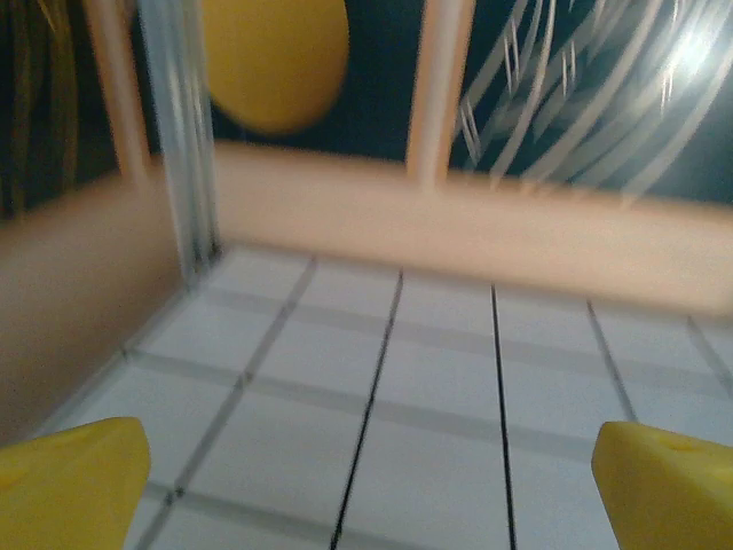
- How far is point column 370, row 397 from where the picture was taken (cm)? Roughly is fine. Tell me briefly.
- Point column 370, row 397 sits 35 centimetres from the camera.
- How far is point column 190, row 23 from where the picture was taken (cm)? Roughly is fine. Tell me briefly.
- Point column 190, row 23 sits 43 centimetres from the camera.
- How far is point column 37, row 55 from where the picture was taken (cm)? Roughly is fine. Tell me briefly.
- Point column 37, row 55 sits 32 centimetres from the camera.
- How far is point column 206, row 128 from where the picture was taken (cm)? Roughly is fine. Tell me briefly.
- Point column 206, row 128 sits 49 centimetres from the camera.
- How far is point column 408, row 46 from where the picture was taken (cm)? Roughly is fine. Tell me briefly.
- Point column 408, row 46 sits 42 centimetres from the camera.
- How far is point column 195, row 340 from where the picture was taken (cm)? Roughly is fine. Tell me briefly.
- Point column 195, row 340 sits 39 centimetres from the camera.
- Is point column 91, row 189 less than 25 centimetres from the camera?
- No
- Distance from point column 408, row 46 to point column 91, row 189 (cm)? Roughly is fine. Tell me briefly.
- Point column 91, row 189 and point column 408, row 46 are 31 centimetres apart.
